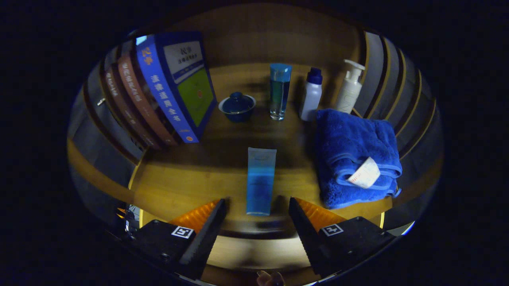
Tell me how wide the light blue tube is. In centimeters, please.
3.5

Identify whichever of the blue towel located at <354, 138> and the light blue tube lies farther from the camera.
light blue tube

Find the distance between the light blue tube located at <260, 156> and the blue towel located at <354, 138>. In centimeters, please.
14.7

